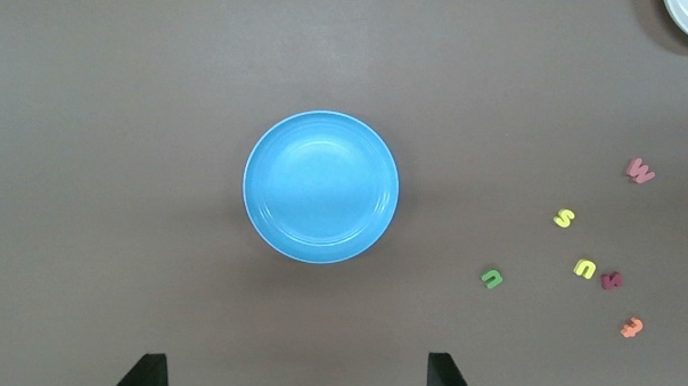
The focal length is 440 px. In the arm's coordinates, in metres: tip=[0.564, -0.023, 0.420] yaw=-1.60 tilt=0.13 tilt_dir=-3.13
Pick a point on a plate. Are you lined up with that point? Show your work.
Plate: pixel (321, 187)
Where the gripper would land: (316, 173)
Error right in the picture ≈ 0.006 m
Error up in the picture ≈ -0.019 m
Picture right, in the arm's axes = (cos(yaw), sin(yaw)) = (cos(-1.60), sin(-1.60)) = (-0.029, -1.000)
Picture up, in the arm's axes = (-sin(yaw), cos(yaw)) = (1.000, -0.029)
Move = error right · picture right + error up · picture up = 0.006 · (-0.029, -1.000) + (-0.019) · (1.000, -0.029) = (-0.019, -0.005) m
Target = tip + move = (0.564, -0.023) + (-0.019, -0.005) = (0.545, -0.028) m
Distance to move = √((-0.019)² + (-0.005)²) = 0.01965 m
Lined up (within 0.02 m)? 0.01965 < 0.02, so yes
